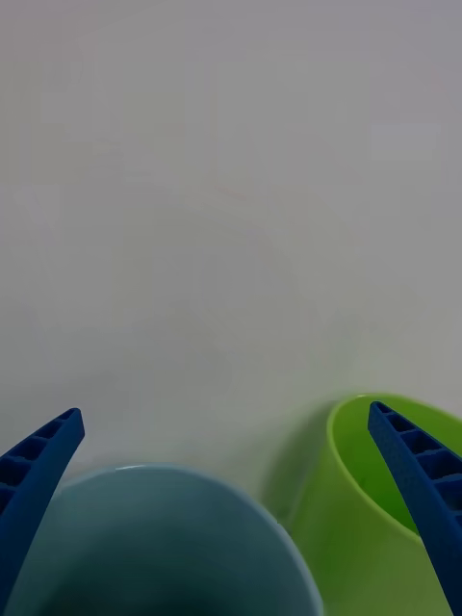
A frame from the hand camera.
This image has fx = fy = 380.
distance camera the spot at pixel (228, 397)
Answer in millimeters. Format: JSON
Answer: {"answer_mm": 269}
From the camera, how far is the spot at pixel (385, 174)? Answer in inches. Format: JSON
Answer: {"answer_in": 10.1}
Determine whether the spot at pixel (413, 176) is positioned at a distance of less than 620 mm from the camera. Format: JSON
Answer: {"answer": true}
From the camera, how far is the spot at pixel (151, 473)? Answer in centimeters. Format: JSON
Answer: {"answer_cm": 23.4}
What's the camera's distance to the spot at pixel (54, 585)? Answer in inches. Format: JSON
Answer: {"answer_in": 8.6}
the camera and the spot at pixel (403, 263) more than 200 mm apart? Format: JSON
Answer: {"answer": true}
